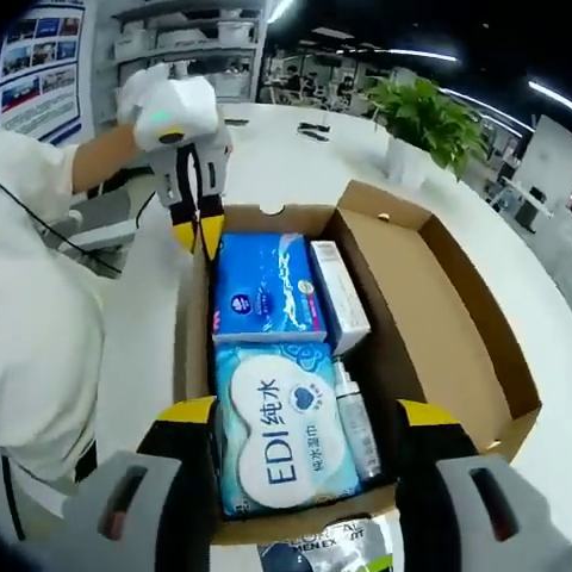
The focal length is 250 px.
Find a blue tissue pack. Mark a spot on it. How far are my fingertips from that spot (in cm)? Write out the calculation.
Where the fingertips would meet: at (320, 392), depth ≈ 12.8 cm
Blue tissue pack: at (267, 298), depth ≈ 21.8 cm
Ahead = object depth - fingertip depth = 21.8 - 12.8 = 9.0 cm
Right of the fingertips ≈ -3.9 cm
Down from the fingertips ≈ -4.8 cm
Total distance = √(ahead² + right² + down²) = √(9.0² + (-3.9)² + (-4.8)²) = 10.9 cm
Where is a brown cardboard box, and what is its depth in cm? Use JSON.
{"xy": [441, 346], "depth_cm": 19.6}
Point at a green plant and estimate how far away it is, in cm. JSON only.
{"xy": [423, 118], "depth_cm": 46.0}
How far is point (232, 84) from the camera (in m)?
1.571
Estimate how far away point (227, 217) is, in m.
0.259
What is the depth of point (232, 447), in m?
0.136
